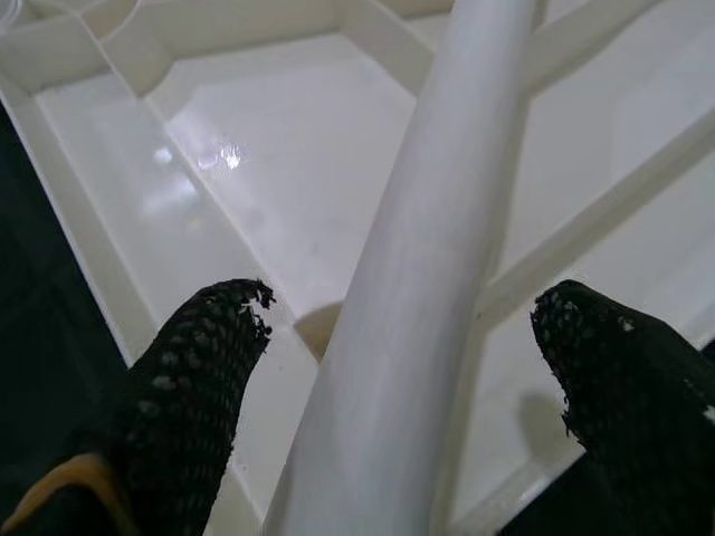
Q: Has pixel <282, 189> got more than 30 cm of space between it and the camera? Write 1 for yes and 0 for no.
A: 0
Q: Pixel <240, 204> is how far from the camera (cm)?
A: approximately 17.4 cm
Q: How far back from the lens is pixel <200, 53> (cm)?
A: approximately 21.5 cm
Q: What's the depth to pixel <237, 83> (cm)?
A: approximately 20.5 cm
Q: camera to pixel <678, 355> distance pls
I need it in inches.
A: approximately 2.6 in
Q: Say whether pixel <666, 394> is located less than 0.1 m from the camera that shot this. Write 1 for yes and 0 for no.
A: 1
